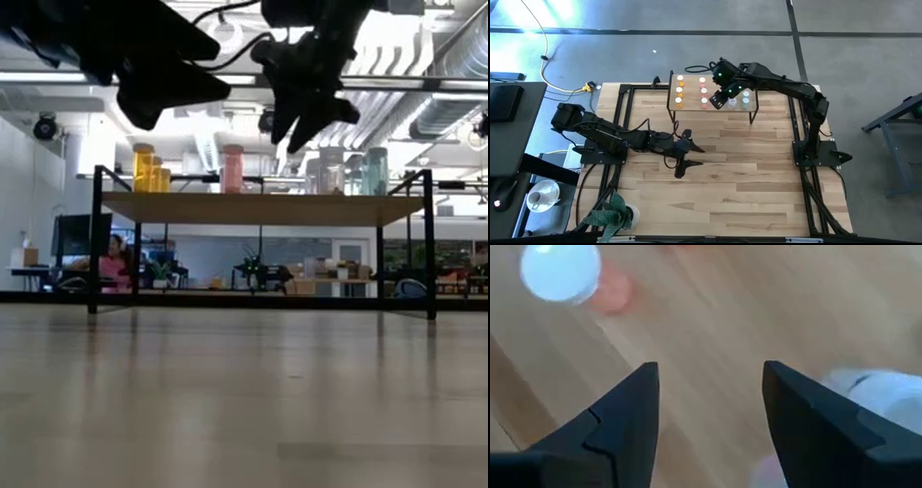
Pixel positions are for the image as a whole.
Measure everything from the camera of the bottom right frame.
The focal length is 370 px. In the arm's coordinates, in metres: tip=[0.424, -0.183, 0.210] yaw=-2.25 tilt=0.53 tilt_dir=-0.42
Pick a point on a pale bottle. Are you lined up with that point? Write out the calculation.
Pale bottle: at (896, 406)
Where the gripper would land: (725, 374)
Offset right in the picture ~ 0.053 m
Offset up in the picture ~ -0.009 m
Picture right, in the arm's axes = (cos(yaw), sin(yaw)) = (cos(-2.25), sin(-2.25)) = (-0.628, -0.778)
Picture up, in the arm's axes = (-sin(yaw), cos(yaw)) = (0.778, -0.628)
Move = offset right * picture right + offset up * picture up = 0.053 * (-0.628, -0.778) + (-0.009) * (0.778, -0.628) = (-0.040, -0.036) m
New position = tip + move = (0.424, -0.183) + (-0.040, -0.036) = (0.384, -0.219) m
Distance to move = sqrt((-0.040)**2 + (-0.036)**2) = 0.054 m
Lined up (within 0.02 m)? 0.054 >= 0.02, so no
